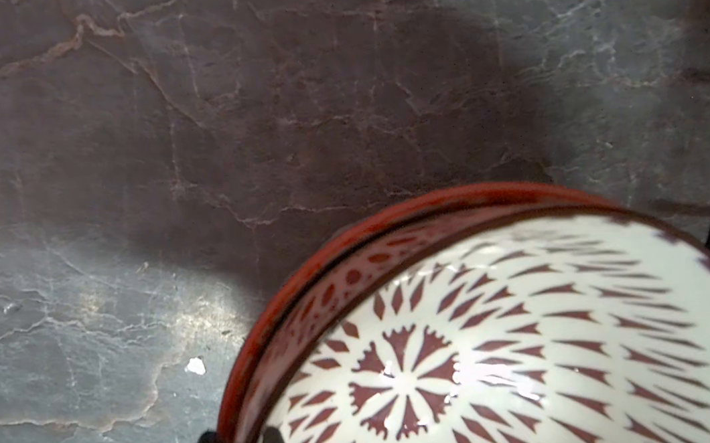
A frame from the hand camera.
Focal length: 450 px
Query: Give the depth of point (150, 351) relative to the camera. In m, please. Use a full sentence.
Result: In camera coordinates, point (150, 351) has a depth of 0.144 m.
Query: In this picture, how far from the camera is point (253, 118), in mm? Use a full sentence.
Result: Relative to the camera, point (253, 118) sits at a depth of 135 mm.
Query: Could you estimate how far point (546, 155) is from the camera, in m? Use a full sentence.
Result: The camera sees point (546, 155) at a depth of 0.161 m.
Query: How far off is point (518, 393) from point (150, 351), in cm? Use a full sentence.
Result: The distance separating point (150, 351) and point (518, 393) is roughly 11.2 cm.
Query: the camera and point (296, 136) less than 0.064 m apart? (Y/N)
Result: N.
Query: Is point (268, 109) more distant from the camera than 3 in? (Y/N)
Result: Y.
